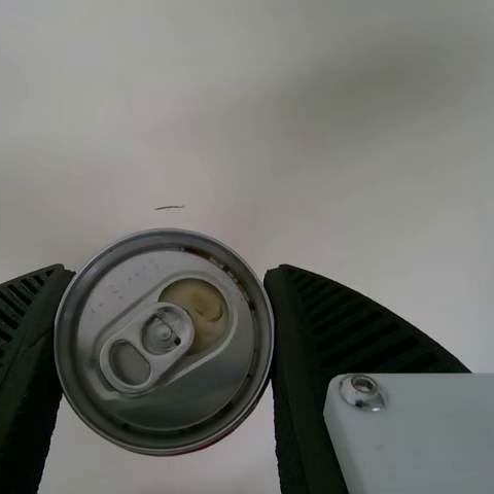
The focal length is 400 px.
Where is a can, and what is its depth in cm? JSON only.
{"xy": [165, 319], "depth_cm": 10.1}
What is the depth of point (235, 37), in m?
0.35
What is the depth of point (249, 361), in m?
0.10
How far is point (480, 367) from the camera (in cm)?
32.2
